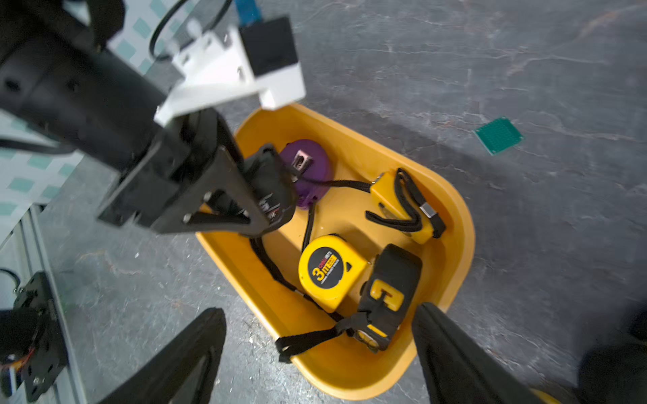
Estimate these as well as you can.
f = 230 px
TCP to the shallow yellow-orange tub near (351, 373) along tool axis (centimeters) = 2.9
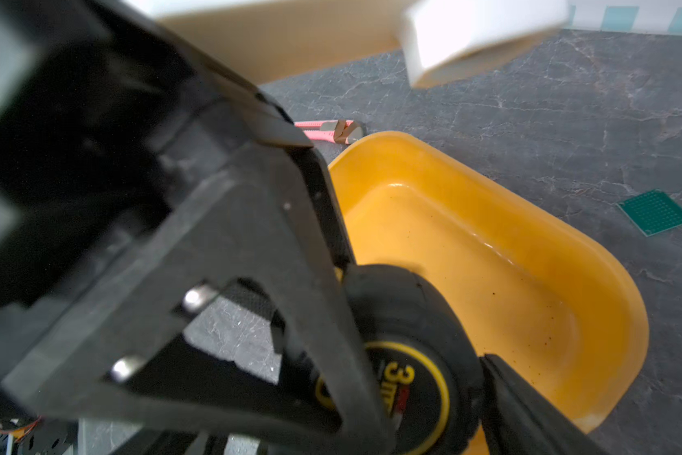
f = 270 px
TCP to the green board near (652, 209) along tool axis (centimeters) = 13.0
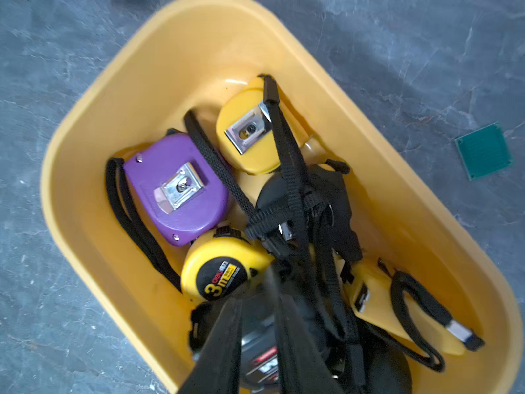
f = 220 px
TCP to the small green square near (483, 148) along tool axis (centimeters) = 9.3
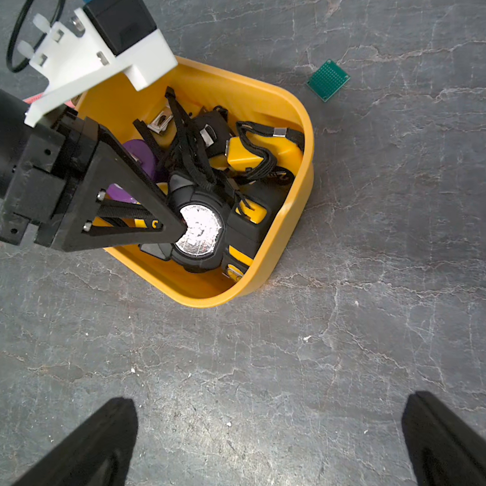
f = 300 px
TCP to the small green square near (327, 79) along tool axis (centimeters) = 25.6
